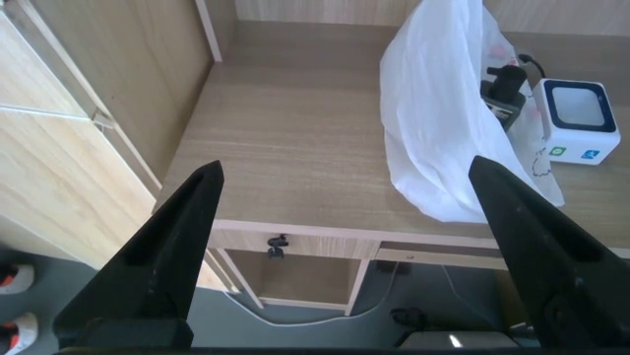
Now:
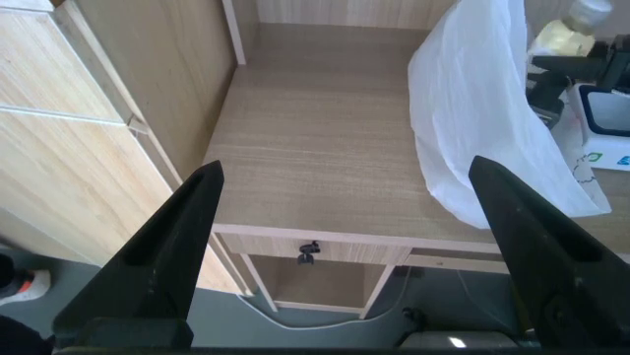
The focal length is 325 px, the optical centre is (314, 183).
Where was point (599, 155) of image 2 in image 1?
[563, 149]
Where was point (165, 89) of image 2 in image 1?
[133, 84]
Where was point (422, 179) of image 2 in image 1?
[388, 173]
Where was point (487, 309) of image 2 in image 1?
[472, 305]
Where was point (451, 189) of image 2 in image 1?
[414, 182]
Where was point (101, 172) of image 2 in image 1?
[74, 167]
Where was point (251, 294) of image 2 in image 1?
[237, 291]
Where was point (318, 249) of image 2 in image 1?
[286, 243]
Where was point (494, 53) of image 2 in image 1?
[452, 48]
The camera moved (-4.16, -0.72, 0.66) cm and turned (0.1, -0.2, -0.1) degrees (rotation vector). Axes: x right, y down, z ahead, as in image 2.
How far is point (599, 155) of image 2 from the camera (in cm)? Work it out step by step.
Match in image 1: (563, 149)
Lens distortion: small
With the camera's turn undone = (563, 149) rotated by (-0.1, 0.2, 0.1) degrees = (565, 150)
Disparity in x = 565 − 599 = -34 px
Pixels from centre = 565 − 314 = 251 px
Depth = (focal length × move right − pixels from centre × move ahead) / disparity = (325 × (-4.16) − 251 × 0.66) / (-34) = (-1352 − 165.66) / (-34) = -1517.66 / (-34) = 44.6 cm
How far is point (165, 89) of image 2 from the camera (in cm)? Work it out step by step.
Match in image 1: (133, 84)
Lens distortion: small
With the camera's turn undone = (133, 84) rotated by (-0.1, 0.2, 0.1) degrees = (135, 84)
Disparity in x = 135 − 165 = -30 px
Pixels from centre = 135 − 314 = -179 px
Depth = (focal length × move right − pixels from centre × move ahead) / disparity = (325 × (-4.16) − (-179) × 0.66) / (-30) = (-1352 − (-118.14)) / (-30) = -1233.86 / (-30) = 41.1 cm
